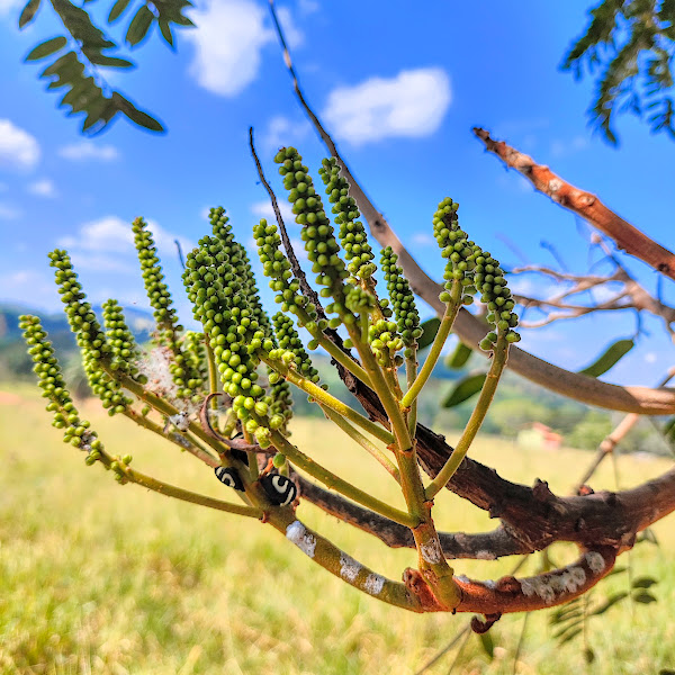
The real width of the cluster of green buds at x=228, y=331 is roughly 1.4 cm.
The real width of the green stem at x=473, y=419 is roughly 0.4 cm.
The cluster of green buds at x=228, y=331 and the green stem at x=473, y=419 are 7.1 cm apart.
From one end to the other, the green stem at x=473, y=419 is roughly 4.9 cm.
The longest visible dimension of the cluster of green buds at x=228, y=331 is 5.8 cm.
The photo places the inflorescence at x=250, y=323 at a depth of 25.0 cm.
